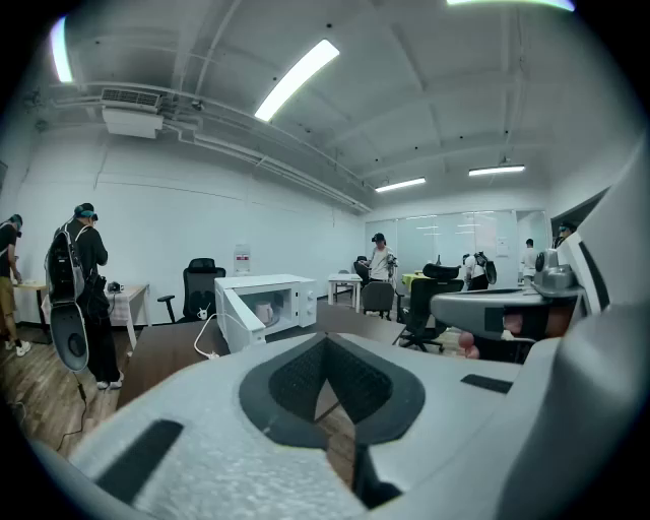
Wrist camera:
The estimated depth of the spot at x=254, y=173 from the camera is 2.572 m.
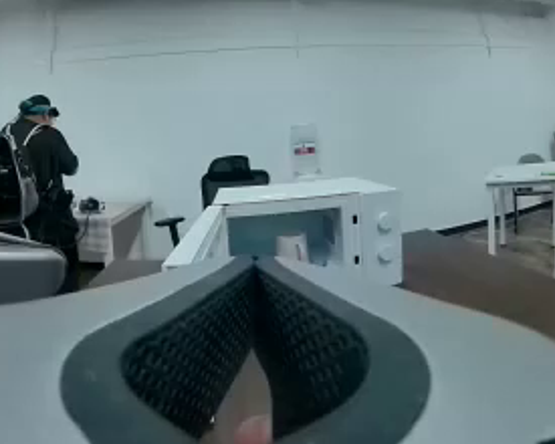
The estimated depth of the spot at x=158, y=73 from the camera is 2.506 m.
